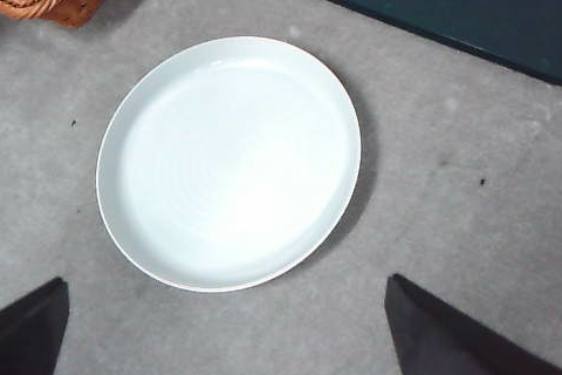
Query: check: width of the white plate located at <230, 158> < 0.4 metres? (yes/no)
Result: Yes.
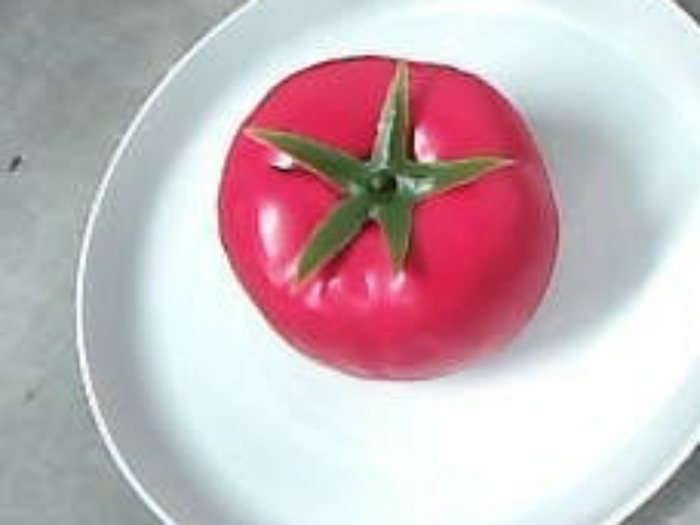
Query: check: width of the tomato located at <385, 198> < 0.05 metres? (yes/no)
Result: No.
